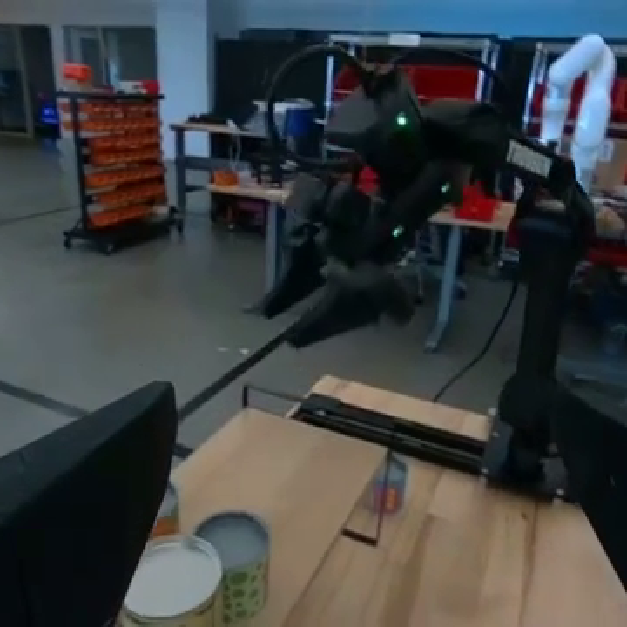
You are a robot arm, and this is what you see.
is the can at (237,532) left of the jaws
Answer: Yes
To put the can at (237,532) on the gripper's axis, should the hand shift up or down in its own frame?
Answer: Down
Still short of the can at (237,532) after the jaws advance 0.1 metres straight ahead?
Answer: Yes
